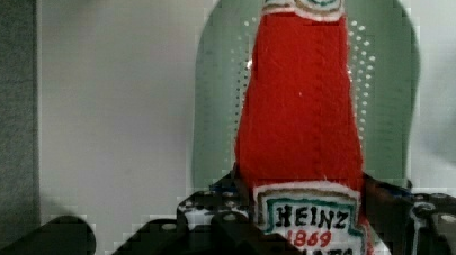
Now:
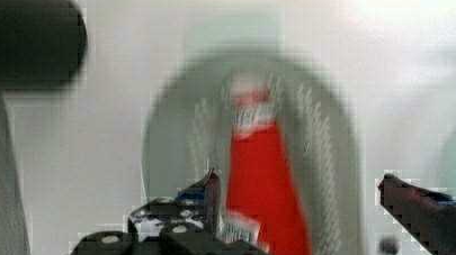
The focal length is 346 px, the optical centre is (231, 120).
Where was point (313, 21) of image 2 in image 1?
hidden
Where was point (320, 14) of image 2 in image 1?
hidden
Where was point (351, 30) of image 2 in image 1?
hidden
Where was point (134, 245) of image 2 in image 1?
on the gripper
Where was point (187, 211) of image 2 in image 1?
on the gripper
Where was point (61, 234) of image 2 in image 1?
out of view
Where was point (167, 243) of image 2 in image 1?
on the gripper
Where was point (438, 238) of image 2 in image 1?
on the gripper
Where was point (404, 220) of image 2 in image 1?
on the gripper
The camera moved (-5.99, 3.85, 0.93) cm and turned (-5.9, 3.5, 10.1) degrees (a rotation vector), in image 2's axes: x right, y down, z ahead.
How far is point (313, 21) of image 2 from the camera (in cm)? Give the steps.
In image 1: hidden, so can't triangulate
Estimated depth ≈ 31.9 cm
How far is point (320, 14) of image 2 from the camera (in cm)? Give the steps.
In image 1: hidden, so can't triangulate
Estimated depth ≈ 32.1 cm
